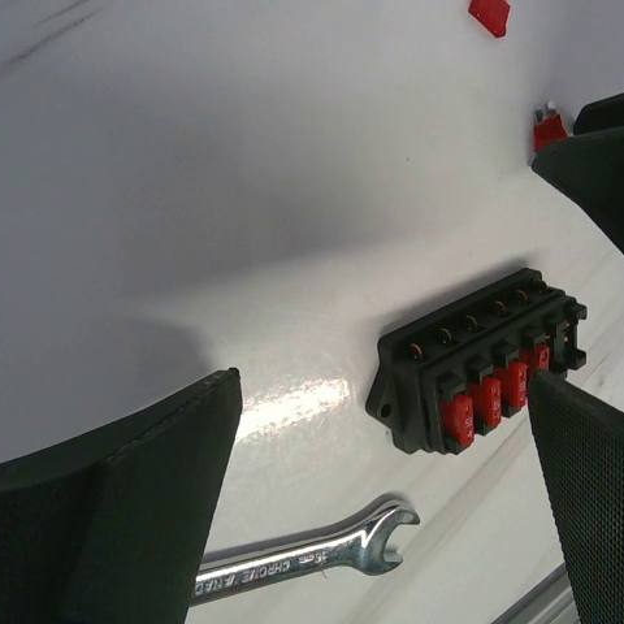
The off-center distance of the steel wrench seen at <355, 546> from the gripper centerline is 0.005 m to the left.
Along the tool axis, the small red fuse seen at <515, 376> sits beyond the tool tip by 0.026 m.
For the fingers to line up with the small red fuse seen at <515, 376>, the hand should shift 0.058 m to the right.
